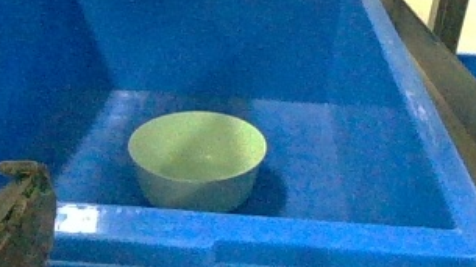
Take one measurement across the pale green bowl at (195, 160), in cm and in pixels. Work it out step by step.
Physical span ≈ 11.1 cm
Endpoints: (132, 154), (258, 166)
Span in pixels = √((258 − 132)² + (166 − 154)²) = 127 px
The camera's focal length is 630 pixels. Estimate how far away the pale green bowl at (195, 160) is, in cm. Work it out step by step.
Distance = focal length × physical span ÷ span in pixels = 630 × 11.1 ÷ 127 = 55.1 cm
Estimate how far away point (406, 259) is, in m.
0.248
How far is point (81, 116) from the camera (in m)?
0.687
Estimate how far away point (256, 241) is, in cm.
24.9
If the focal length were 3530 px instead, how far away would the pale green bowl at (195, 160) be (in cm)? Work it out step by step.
Distance = focal length × physical span ÷ span in pixels = 3530 × 11.1 ÷ 127 = 308.5 cm
